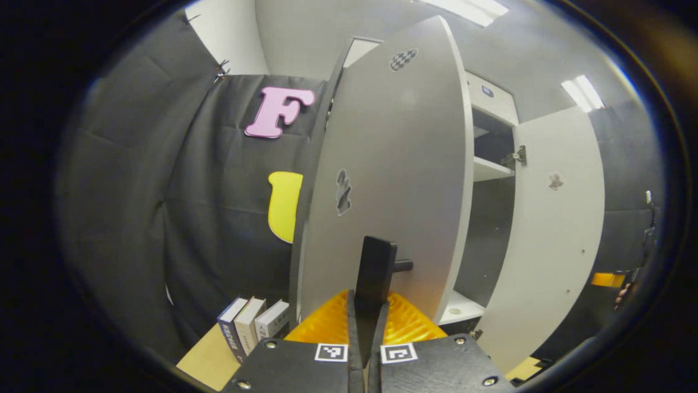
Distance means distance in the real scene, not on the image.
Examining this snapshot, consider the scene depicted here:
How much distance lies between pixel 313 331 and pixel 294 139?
41.0 cm

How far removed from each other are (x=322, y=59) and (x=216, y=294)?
1313mm

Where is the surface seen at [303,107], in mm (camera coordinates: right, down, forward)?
(-110, -232, 415)

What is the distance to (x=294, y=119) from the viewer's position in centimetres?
41.0

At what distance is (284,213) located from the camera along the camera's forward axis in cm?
38.8

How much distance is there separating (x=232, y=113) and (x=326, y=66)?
896mm

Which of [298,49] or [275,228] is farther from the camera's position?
[298,49]

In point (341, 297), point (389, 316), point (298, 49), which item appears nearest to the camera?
point (389, 316)

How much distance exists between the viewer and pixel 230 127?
36.9 cm

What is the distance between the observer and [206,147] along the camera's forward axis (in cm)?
35.8

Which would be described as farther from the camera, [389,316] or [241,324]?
[241,324]

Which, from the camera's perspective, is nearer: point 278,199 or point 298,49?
point 278,199

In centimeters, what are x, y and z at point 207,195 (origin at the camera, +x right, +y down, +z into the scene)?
(-31.1, -0.2, 35.8)

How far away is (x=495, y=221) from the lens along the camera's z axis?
0.237m

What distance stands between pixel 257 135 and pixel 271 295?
0.399 m

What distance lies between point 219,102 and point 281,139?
219 millimetres

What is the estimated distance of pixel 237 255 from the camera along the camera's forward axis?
0.367m

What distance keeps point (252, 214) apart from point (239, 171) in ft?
0.355

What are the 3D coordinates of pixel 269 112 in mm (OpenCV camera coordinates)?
(-180, -210, 383)

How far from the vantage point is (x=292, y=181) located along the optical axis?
1.305 feet

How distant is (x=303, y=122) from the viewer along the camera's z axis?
416 millimetres

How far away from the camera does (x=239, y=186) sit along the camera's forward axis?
374 mm

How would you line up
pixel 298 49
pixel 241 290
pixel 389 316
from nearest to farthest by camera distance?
1. pixel 389 316
2. pixel 241 290
3. pixel 298 49
